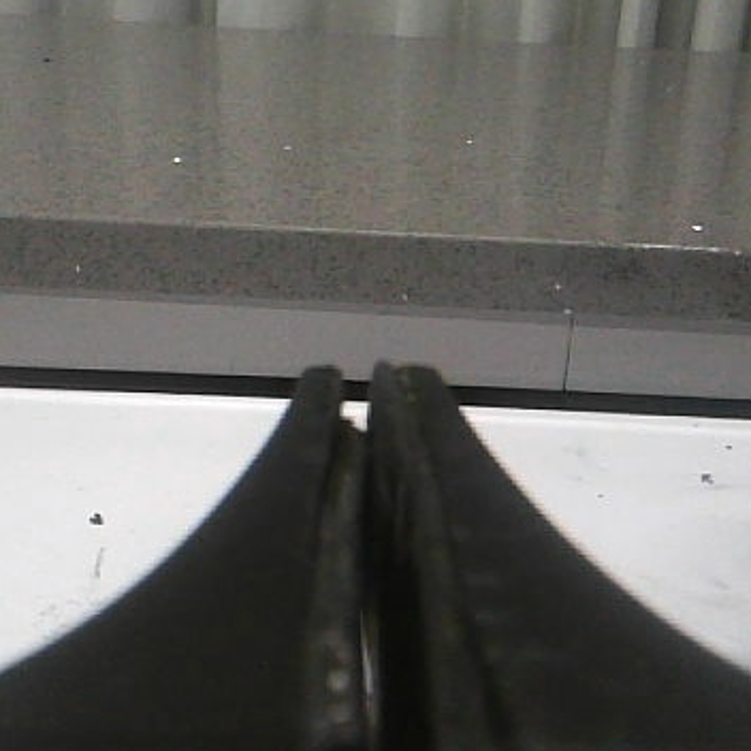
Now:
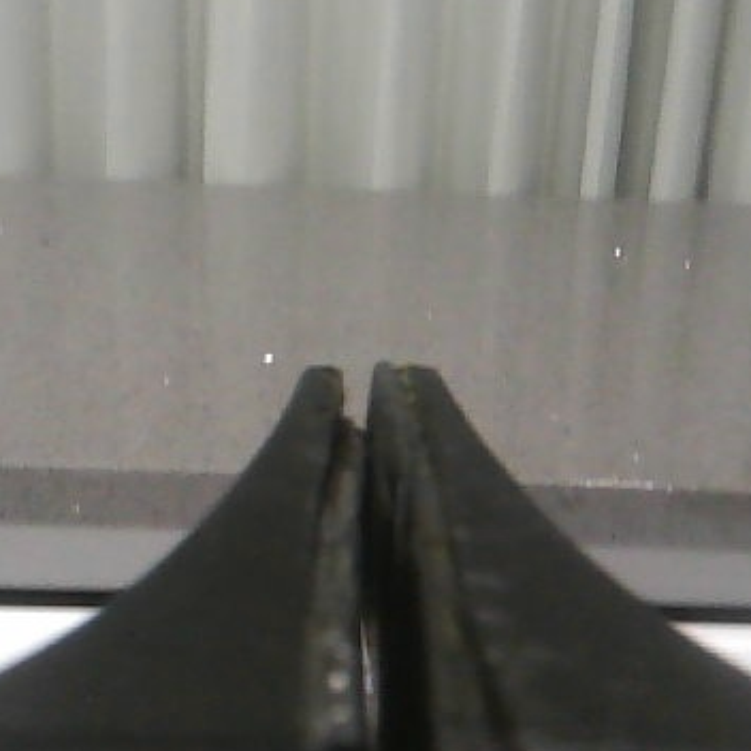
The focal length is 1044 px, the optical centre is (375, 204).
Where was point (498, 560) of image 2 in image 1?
on the gripper
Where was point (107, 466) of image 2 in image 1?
[110, 219]
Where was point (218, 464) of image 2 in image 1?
[232, 220]
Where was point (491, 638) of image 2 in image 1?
on the gripper
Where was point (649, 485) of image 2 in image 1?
[710, 249]
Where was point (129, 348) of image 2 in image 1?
[135, 137]
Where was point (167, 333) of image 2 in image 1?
[177, 128]
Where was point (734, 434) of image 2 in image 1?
out of view
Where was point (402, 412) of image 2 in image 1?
on the gripper
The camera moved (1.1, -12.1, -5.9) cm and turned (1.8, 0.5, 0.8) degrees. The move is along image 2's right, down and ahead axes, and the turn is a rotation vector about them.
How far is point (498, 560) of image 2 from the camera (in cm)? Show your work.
Match in image 1: it moves with the camera, so can't triangulate
Depth ≈ 7.8 cm
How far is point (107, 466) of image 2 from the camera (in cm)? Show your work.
Match in image 1: (110, 219)
Lens distortion: small
Without the rotation = (110, 219) rotated by (-1.8, -0.5, -0.8) degrees = (100, 256)
Parallax in y = 256 - 466 = -210 px
Pixels from centre = 256 - 204 = 52 px
Depth = (focal length × move down - pixels from centre × move ahead) / parallax = (1044 × (-12.1) - 52 × (-5.9)) / (-210) = (-12632.4 - (-306.8)) / (-210) = -12325.6 / (-210) = 58.7 cm
